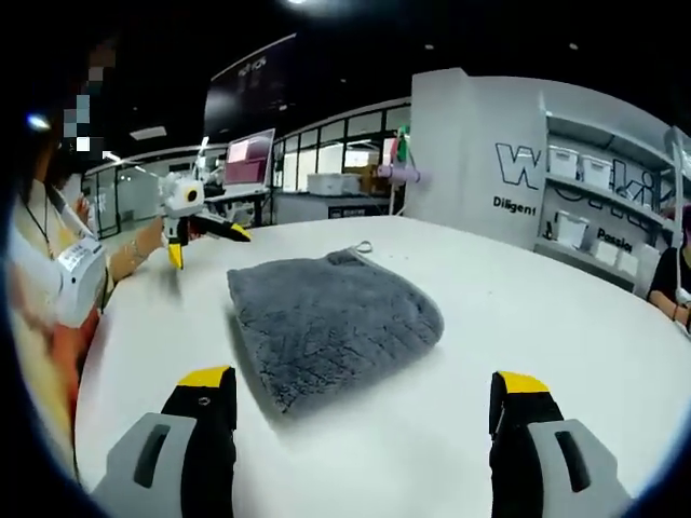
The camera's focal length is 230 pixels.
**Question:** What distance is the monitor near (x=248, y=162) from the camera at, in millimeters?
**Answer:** ~794 mm

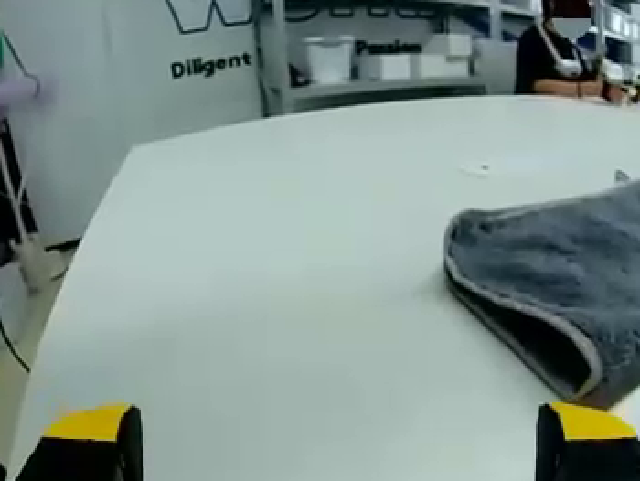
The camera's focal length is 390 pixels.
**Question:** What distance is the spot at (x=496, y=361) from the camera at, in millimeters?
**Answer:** ~182 mm

